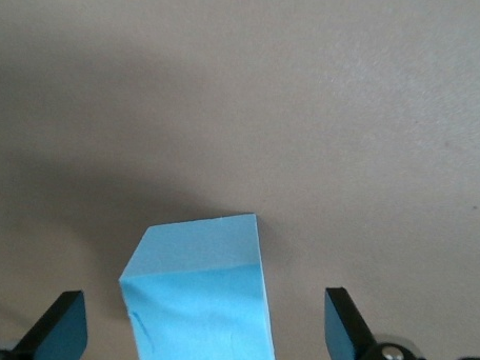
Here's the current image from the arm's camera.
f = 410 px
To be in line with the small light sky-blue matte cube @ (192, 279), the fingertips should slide 0.5 cm left.
